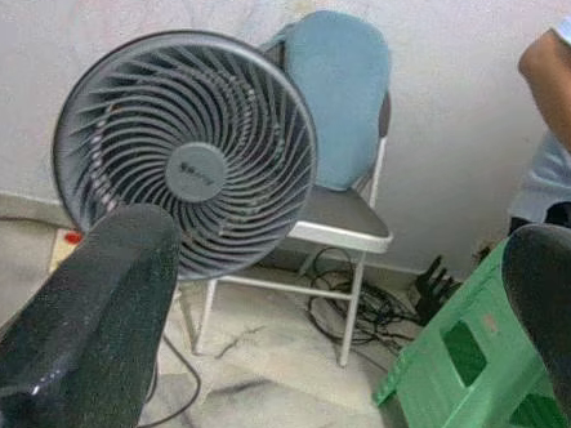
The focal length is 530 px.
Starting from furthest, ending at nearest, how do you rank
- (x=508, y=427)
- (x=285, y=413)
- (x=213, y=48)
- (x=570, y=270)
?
1. (x=285, y=413)
2. (x=508, y=427)
3. (x=213, y=48)
4. (x=570, y=270)

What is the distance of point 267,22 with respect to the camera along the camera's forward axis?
1.293 m

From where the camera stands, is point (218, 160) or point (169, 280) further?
point (218, 160)

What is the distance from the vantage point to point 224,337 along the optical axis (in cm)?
128.7

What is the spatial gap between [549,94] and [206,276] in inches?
25.35

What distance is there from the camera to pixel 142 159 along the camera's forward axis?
51.4 cm

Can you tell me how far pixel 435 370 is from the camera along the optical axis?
3.746ft

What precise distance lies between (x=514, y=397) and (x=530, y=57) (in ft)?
2.026

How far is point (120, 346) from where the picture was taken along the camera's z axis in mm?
72

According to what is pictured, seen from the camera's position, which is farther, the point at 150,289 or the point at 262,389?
the point at 262,389

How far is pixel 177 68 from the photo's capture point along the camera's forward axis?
0.493 metres

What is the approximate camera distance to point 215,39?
492 millimetres

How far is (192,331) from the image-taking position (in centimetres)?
126.0

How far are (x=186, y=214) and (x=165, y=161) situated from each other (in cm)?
6.2

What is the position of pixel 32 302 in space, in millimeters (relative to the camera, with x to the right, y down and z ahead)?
(-31, 11, 67)

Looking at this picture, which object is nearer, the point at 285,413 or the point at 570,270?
the point at 570,270

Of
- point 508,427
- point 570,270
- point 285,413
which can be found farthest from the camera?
point 285,413

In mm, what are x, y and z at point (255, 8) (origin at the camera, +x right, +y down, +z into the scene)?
(-71, -498, 1271)

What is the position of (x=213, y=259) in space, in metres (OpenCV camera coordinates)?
(-0.078, 0.050, 0.576)

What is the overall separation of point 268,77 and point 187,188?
136mm

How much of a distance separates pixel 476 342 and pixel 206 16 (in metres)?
0.959

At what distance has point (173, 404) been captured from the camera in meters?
1.078

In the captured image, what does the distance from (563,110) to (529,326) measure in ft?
2.841
